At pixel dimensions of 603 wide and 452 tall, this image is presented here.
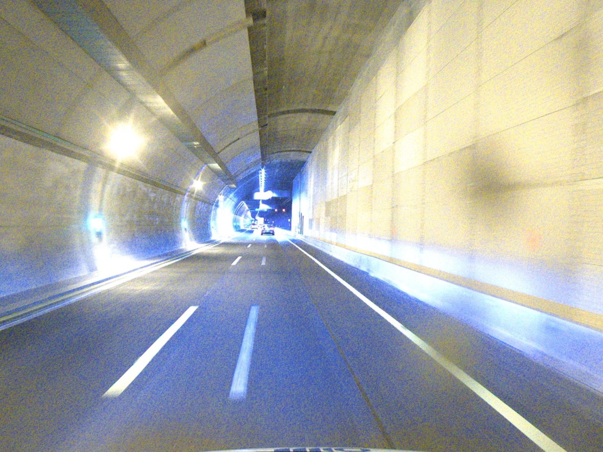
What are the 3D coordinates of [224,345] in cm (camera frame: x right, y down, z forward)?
(-98, 146, 779)

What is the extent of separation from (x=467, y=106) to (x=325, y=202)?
31.2 m

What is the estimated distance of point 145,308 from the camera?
11056 mm

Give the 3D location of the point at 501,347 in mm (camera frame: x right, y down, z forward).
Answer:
(2592, 1495, 7941)

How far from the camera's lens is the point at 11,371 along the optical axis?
622 centimetres

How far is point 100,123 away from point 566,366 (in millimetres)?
13653

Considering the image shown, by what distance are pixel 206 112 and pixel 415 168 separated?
11.6 metres

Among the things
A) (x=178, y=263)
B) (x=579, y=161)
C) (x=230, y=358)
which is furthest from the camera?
(x=178, y=263)

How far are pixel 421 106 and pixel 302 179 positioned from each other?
55.4 meters

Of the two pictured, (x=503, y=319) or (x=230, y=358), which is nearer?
(x=230, y=358)

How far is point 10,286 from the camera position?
11940 mm

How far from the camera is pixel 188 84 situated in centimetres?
2026

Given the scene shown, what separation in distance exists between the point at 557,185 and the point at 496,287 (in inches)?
107

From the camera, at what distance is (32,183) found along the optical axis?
13.6 m

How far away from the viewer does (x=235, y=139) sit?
37.1 metres

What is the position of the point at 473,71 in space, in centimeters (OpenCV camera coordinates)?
(348, -299, 1239)

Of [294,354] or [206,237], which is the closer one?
[294,354]

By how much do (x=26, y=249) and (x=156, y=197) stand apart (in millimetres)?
15043

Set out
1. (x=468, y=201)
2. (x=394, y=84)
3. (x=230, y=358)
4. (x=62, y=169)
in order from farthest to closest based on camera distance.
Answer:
(x=394, y=84) > (x=62, y=169) > (x=468, y=201) > (x=230, y=358)

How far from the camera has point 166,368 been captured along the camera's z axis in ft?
21.5

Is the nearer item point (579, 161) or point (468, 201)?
point (579, 161)

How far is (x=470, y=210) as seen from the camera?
1229cm

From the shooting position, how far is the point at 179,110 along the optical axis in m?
21.2
